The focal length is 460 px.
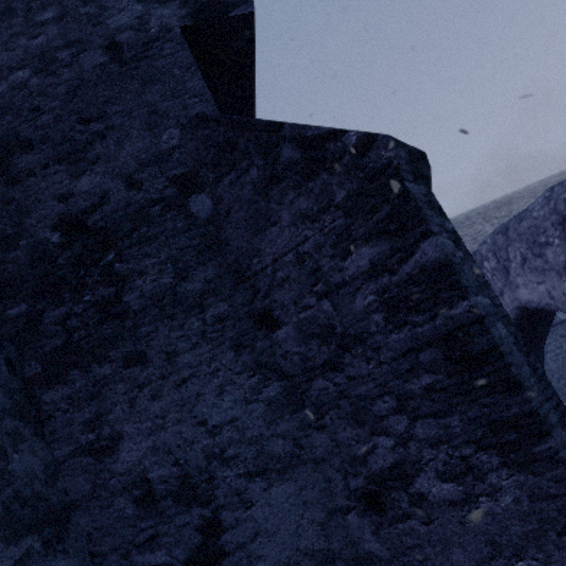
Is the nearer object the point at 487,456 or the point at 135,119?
the point at 487,456

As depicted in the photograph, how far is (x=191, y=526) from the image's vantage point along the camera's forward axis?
3.25 metres

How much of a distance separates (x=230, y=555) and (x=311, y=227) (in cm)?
249

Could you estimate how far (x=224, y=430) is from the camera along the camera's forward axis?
3465 millimetres

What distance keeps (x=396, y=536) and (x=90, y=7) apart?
5.23 m

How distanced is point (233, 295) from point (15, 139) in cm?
249

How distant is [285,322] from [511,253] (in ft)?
15.4

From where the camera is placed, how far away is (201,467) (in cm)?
338

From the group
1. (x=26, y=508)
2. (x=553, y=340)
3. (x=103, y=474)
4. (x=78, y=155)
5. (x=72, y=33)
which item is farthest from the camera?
(x=553, y=340)

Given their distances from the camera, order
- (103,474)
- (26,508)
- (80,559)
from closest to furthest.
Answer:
(26,508) < (80,559) < (103,474)

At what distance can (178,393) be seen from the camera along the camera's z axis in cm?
353

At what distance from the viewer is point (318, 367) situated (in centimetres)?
345

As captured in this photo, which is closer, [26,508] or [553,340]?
[26,508]

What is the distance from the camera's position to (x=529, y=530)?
8.92 feet

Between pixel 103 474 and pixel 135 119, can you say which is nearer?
pixel 103 474

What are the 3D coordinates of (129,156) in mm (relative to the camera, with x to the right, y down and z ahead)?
(-1369, -1087, 4097)

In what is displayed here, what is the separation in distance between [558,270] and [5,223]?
622 centimetres

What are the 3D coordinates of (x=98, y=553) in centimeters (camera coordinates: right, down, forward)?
(-141, 208, 316)

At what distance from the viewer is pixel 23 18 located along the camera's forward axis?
4.49 metres

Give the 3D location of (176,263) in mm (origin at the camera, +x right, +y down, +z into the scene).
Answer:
(-902, -147, 3836)

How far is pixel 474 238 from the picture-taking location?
22707mm

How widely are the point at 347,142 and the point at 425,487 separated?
232 cm

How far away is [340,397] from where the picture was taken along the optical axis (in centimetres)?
335
